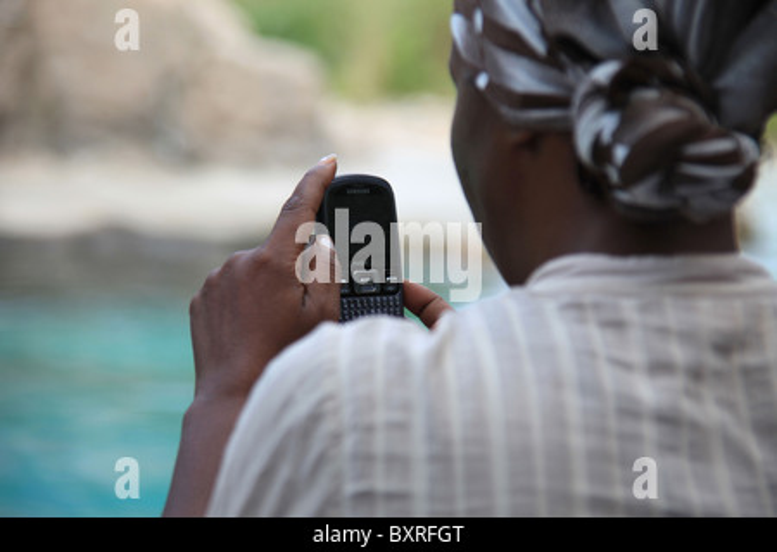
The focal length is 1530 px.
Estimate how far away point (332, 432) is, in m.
0.848
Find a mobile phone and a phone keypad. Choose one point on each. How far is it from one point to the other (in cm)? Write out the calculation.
Mobile phone: pixel (365, 245), depth ≈ 112.6 cm
Phone keypad: pixel (370, 306), depth ≈ 110.7 cm
Gap across the image ≈ 4.4 cm
Depth gap = 112.6 − 110.7 = 1.9 cm
Straight-line distance = √(gap across the image² + depth gap²) = √(4.4² + 1.9²) = 4.8 cm
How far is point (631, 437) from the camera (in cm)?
85.4
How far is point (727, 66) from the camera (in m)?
0.897
